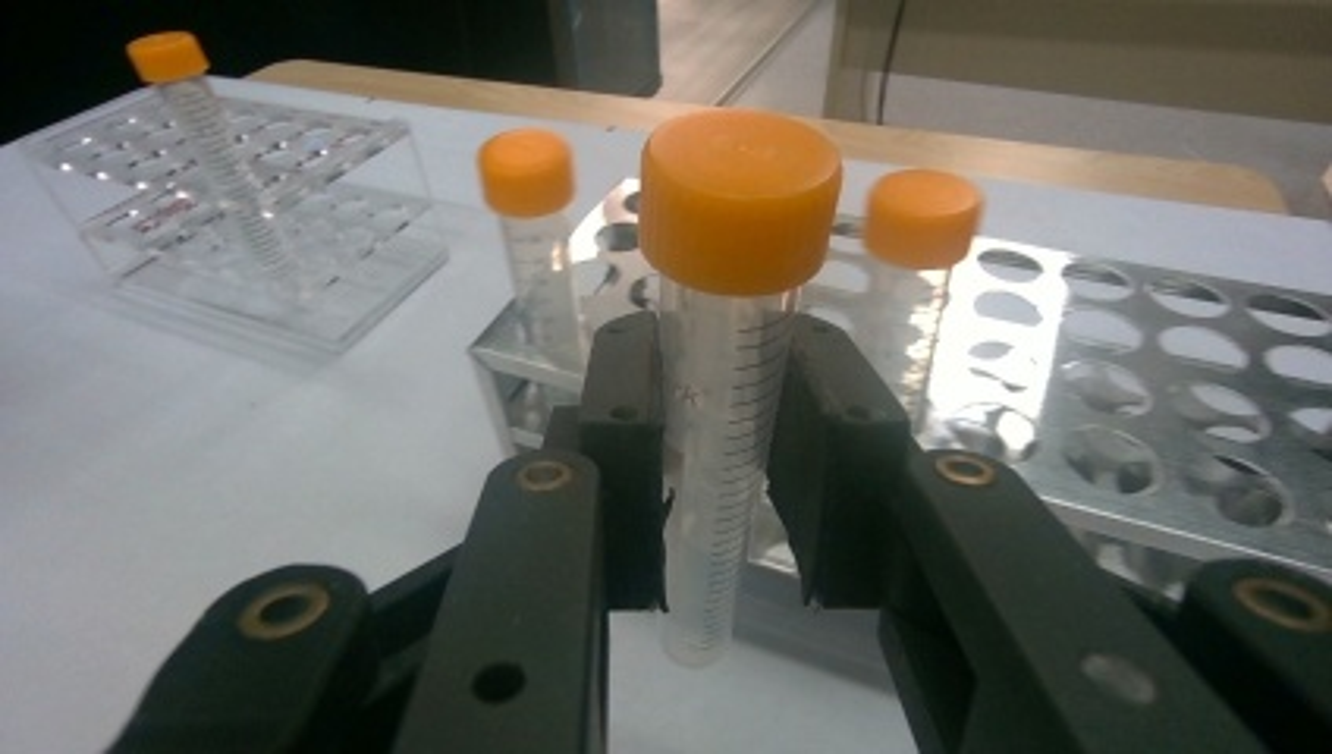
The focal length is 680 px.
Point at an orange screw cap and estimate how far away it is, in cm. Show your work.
Position in the image: (168, 58)
Edge pixels: (133, 65), (200, 48)
Apparent span = sqrt((200 - 133)^2 + (65 - 48)^2) = 69 px
Actual span ≈ 2.3 cm
Distance = focal length * actual span / apparent span = 680 * 2.3 / 69 = 22.7 cm
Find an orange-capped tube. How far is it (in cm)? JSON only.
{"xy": [742, 168], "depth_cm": 5.9}
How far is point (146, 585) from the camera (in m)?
0.217
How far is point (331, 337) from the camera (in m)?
0.300
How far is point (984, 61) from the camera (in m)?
1.325
